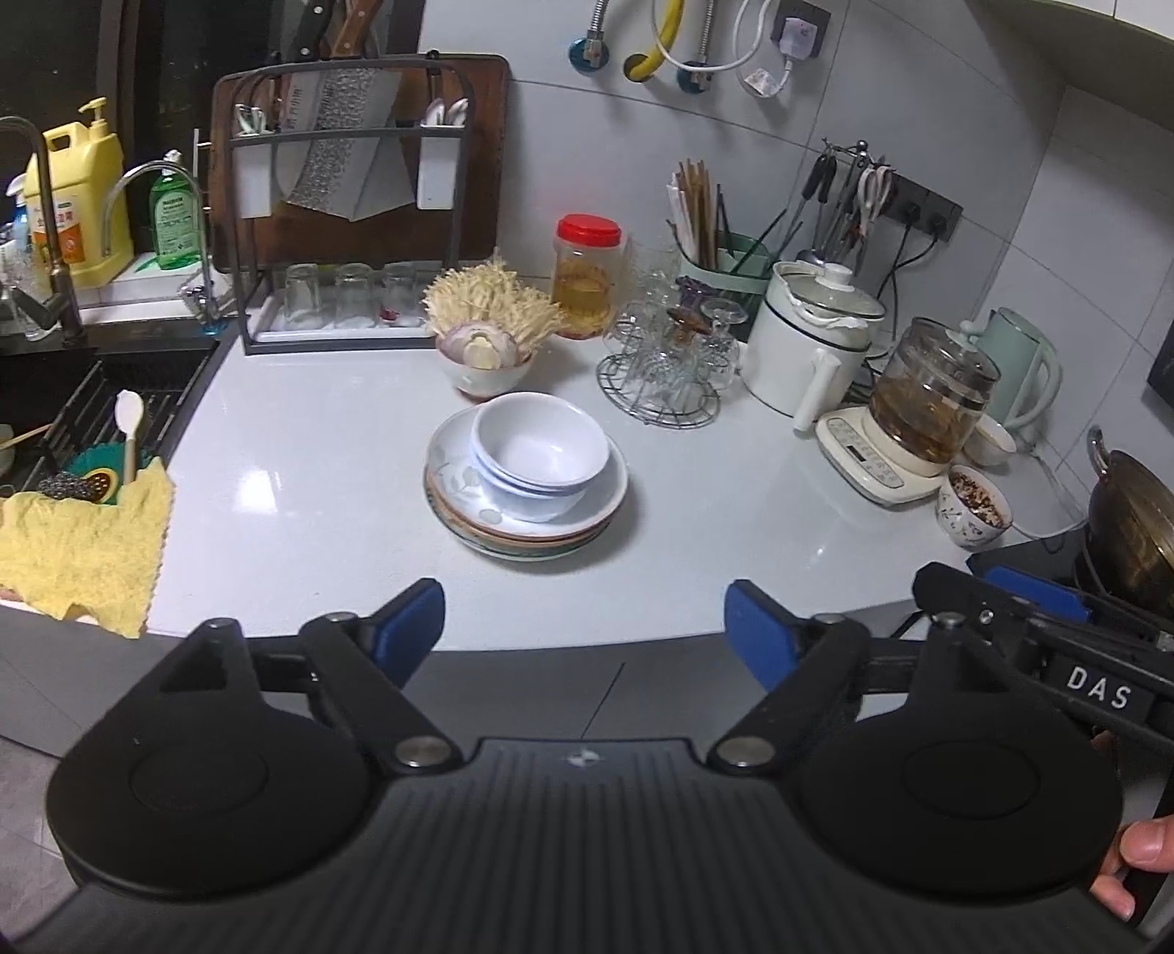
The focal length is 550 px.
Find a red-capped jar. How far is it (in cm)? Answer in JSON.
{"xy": [588, 256], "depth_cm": 73.4}
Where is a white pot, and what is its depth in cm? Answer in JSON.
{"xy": [805, 356], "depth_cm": 69.0}
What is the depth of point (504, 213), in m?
0.751
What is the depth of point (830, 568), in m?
0.545
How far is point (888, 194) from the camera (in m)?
0.701
